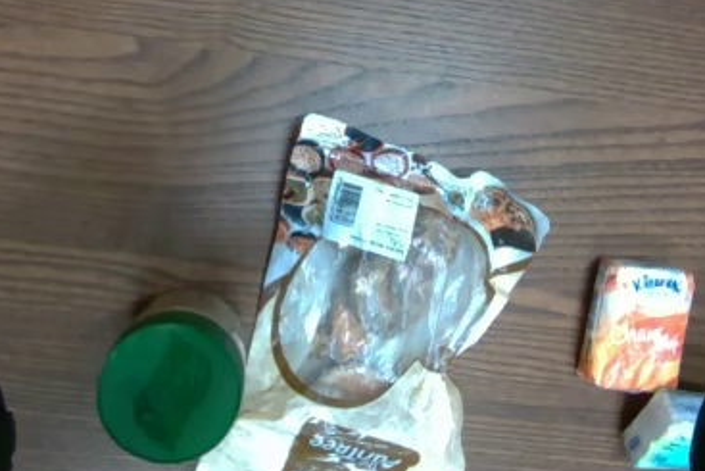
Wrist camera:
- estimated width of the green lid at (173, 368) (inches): 2.5
